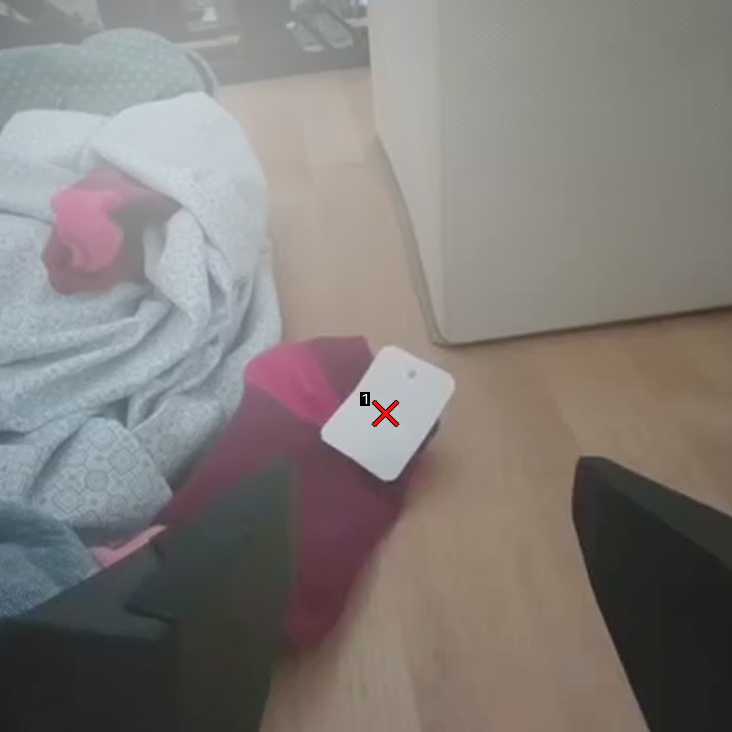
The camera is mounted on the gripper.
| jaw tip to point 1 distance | 153 millimetres |
